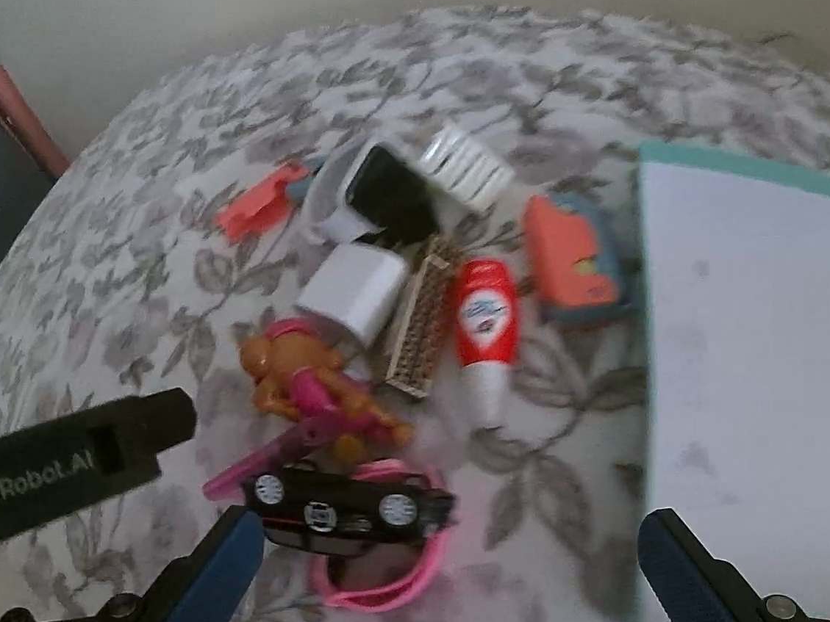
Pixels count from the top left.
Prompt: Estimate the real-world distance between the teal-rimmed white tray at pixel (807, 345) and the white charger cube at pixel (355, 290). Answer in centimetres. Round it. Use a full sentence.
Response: The direct distance between the teal-rimmed white tray at pixel (807, 345) and the white charger cube at pixel (355, 290) works out to 22 centimetres.

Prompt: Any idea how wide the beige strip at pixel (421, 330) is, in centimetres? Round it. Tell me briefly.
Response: The beige strip at pixel (421, 330) is roughly 2 centimetres across.

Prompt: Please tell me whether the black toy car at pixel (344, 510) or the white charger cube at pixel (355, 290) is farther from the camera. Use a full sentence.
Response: Of the black toy car at pixel (344, 510) and the white charger cube at pixel (355, 290), the camera is farther from the white charger cube.

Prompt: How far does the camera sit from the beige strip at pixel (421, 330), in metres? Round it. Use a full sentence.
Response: The estimated depth of the beige strip at pixel (421, 330) from the camera is 0.20 metres.

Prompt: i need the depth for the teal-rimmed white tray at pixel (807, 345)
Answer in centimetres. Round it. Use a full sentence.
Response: The teal-rimmed white tray at pixel (807, 345) has a depth from the camera of 17 centimetres.

